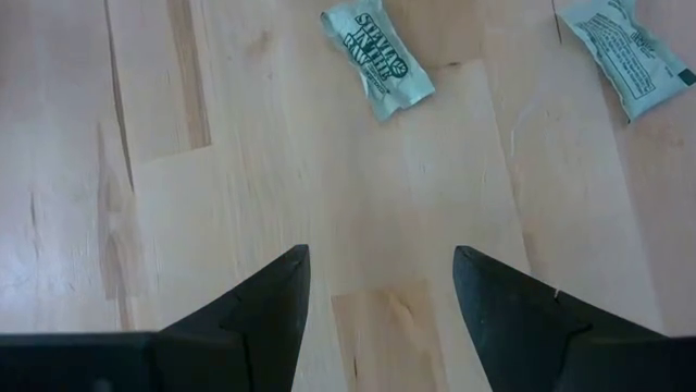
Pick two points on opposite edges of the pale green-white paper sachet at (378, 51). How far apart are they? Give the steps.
Physical size ≈ 2.2 cm
Edge pixels: (355, 66), (399, 39)
Size in the image = √((399 − 355)² + (66 − 39)²) = 52 px
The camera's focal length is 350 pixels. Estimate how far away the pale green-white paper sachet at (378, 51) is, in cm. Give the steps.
Depth = focal length × physical size / size in the image = 350 × 2.2 / 52 = 14.8 cm
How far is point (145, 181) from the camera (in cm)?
17.1
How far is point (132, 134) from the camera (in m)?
0.173
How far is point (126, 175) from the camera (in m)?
0.172
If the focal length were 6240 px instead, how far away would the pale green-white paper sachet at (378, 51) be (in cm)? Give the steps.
Depth = focal length × physical size / size in the image = 6240 × 2.2 / 52 = 264.0 cm
